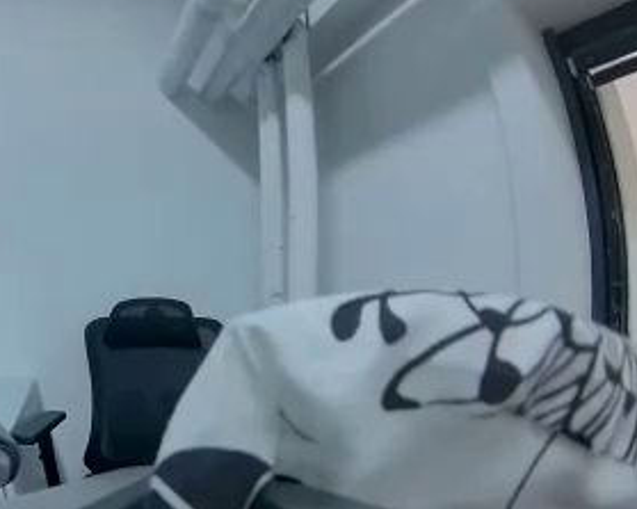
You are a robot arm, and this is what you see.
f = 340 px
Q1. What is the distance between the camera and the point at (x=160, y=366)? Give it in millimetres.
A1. 1094

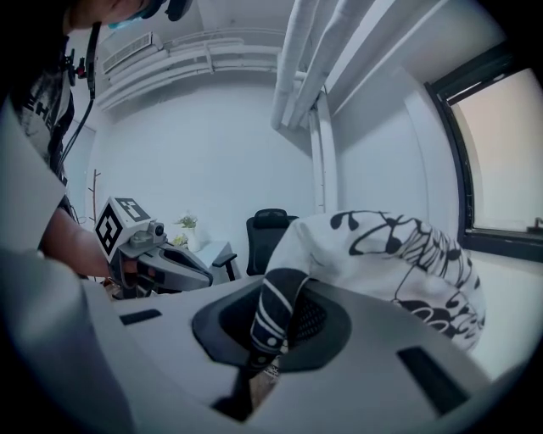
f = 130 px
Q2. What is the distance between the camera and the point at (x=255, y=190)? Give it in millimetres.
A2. 1309

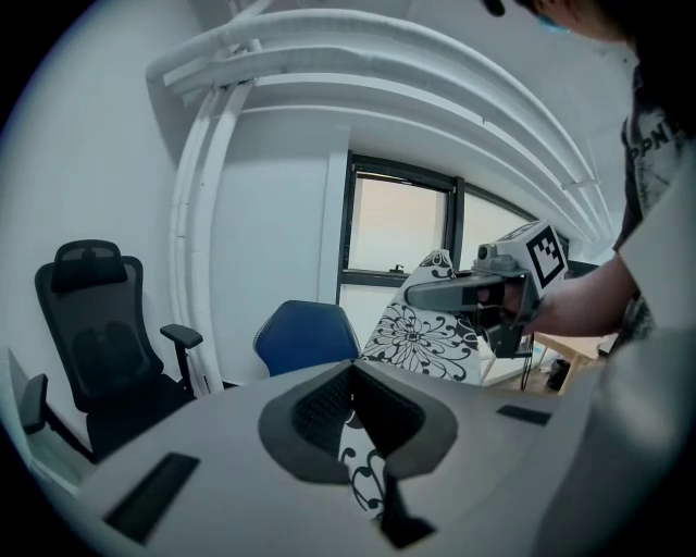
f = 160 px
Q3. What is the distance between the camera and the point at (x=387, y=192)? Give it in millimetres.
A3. 1129

